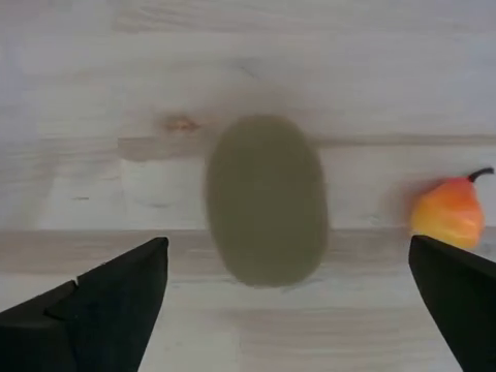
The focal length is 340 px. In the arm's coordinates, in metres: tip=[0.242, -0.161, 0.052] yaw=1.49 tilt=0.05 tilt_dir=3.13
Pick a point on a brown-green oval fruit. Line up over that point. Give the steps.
Brown-green oval fruit: at (267, 202)
Spot straight below the gripper: (278, 194)
Error right in the image ~ -0.006 m
Error up in the image ~ -0.004 m
Image right, in the arm's axes = (cos(yaw), sin(yaw)) = (cos(1.49), sin(1.49)) = (0.081, 0.997)
Image up, in the arm's axes = (-sin(yaw), cos(yaw)) = (-0.997, 0.081)
Move = error right * image right + error up * image up = -0.006 * (0.081, 0.997) + (-0.004) * (-0.997, 0.081) = (0.004, -0.006) m
New position = tip + move = (0.242, -0.161) + (0.004, -0.006) = (0.246, -0.167) m
Length of the move = sqrt(0.004**2 + (-0.006)**2) = 0.007 m
Lined up before moving (within 0.02 m)? 0.007 < 0.02, so yes
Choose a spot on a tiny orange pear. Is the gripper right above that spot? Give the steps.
Tiny orange pear: at (447, 211)
Spot straight below the gripper: (278, 194)
Error right in the image ~ 0.073 m
Error up in the image ~ -0.002 m
Image right, in the arm's axes = (cos(yaw), sin(yaw)) = (cos(1.49), sin(1.49)) = (0.081, 0.997)
Image up, in the arm's axes = (-sin(yaw), cos(yaw)) = (-0.997, 0.081)
Move = error right * image right + error up * image up = 0.073 * (0.081, 0.997) + (-0.002) * (-0.997, 0.081) = (0.008, 0.073) m
New position = tip + move = (0.242, -0.161) + (0.008, 0.073) = (0.250, -0.088) m
Length of the move = sqrt(0.008**2 + 0.073**2) = 0.073 m
Lined up (within 0.02 m)? 0.073 >= 0.02, so no
